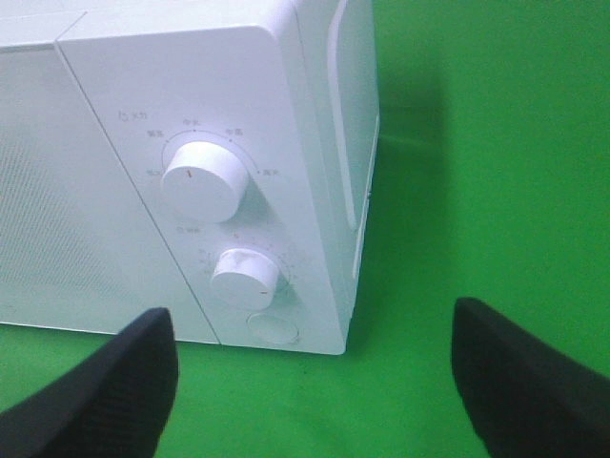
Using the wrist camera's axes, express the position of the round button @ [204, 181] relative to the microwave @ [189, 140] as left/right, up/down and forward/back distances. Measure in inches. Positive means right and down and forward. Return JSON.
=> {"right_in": 0.3, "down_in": 0.7, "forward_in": -0.1}
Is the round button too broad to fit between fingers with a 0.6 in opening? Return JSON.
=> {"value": true}
